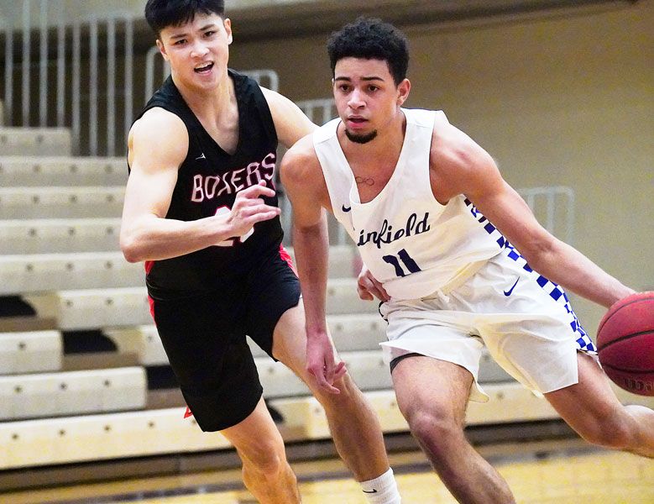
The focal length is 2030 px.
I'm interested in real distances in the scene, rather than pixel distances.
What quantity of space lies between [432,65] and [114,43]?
3877 mm

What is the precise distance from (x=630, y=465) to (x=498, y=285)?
547cm

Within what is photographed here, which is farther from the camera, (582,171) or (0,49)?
(0,49)

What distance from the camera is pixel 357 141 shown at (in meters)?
6.69

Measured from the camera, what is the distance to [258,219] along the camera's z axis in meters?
6.16

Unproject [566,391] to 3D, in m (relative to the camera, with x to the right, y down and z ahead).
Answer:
(0.83, 0.48, 7.04)

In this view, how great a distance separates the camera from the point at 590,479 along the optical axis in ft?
37.6

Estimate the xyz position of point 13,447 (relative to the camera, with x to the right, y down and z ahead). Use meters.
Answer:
(-1.84, 1.15, 11.94)

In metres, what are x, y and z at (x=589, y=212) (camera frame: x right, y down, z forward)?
(2.26, -0.34, 17.45)

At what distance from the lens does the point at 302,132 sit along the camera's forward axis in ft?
25.3

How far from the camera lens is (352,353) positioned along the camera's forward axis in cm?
1442

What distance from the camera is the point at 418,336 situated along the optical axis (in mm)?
6941

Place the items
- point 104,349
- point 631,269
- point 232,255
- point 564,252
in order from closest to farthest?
point 564,252
point 232,255
point 104,349
point 631,269

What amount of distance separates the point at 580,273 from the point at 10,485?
20.7 ft

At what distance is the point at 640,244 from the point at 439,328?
10390 millimetres

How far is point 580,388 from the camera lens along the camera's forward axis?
7023 mm

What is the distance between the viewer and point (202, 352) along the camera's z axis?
7672 millimetres

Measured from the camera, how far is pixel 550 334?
7.07m

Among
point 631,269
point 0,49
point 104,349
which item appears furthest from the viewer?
point 0,49

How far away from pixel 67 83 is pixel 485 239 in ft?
49.4

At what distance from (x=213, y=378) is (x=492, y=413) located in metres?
6.87

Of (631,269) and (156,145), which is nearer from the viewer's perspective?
(156,145)
